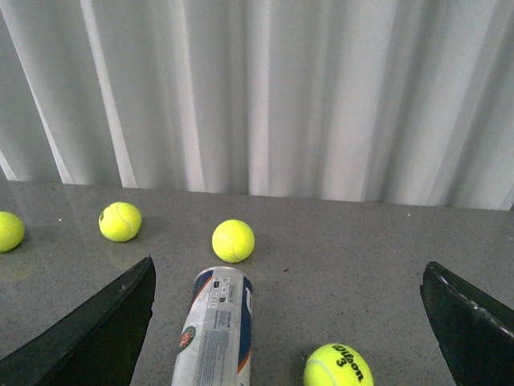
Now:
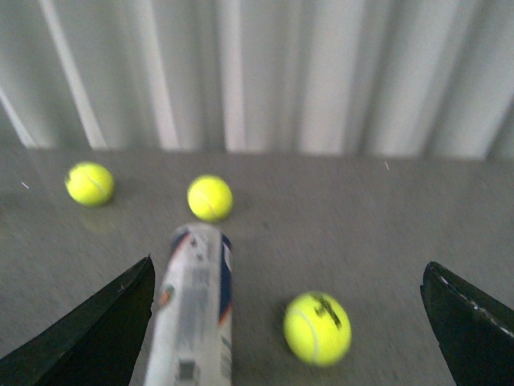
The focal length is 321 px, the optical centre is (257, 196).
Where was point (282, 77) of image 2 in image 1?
[306, 126]
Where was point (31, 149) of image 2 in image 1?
[67, 185]
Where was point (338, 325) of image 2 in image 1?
[360, 378]
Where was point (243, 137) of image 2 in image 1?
[267, 180]
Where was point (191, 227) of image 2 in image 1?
[214, 269]
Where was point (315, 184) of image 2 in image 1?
[336, 230]
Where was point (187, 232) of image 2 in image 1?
[210, 274]
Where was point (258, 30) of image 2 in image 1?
[285, 84]
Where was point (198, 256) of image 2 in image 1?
[221, 298]
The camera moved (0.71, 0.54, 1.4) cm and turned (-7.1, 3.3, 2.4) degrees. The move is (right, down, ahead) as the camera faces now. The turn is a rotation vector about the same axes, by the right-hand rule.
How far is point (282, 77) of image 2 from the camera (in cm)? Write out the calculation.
Match in image 1: (306, 126)
Lens distortion: small
Corrected for the turn = (306, 126) rotated by (7.1, -3.3, -2.4) degrees = (285, 82)
Shift in y = 82 - 77 = 5 px, too small to triangulate
Depth by eye ~ 62.7 cm
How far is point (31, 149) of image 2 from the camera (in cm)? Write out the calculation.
Match in image 1: (67, 185)
Lens distortion: small
Corrected for the turn = (67, 185) rotated by (7.1, -3.3, -2.4) degrees = (38, 152)
Shift in x = 38 - 31 = 7 px, too small to triangulate
Depth by eye ~ 69.5 cm
